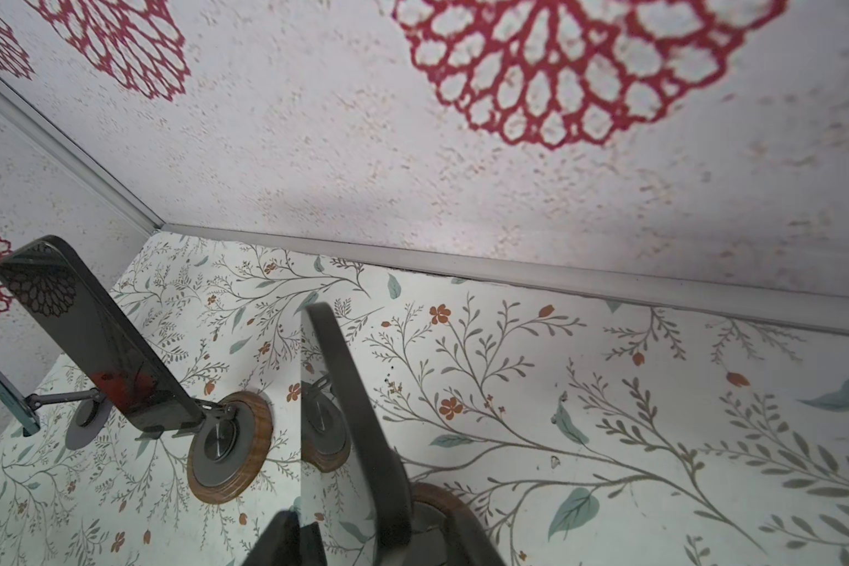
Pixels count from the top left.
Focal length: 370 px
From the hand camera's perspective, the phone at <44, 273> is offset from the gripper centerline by 1.1 centimeters up.
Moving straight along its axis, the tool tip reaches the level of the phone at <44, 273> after 14.9 centimeters.
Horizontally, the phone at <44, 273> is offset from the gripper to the left.
